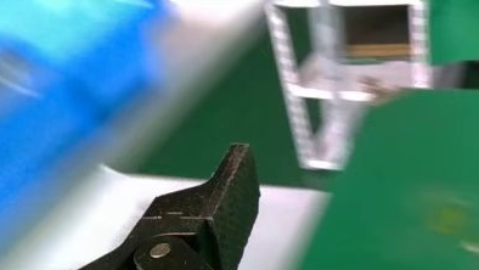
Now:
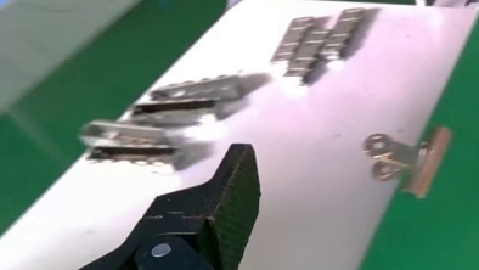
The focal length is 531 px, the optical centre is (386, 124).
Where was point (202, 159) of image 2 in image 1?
out of view
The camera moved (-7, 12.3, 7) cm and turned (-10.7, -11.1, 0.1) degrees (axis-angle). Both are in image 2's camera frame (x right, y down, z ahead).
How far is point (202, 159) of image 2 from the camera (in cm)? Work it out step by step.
In image 1: out of view, so can't triangulate
Depth by eye ≈ 69.5 cm
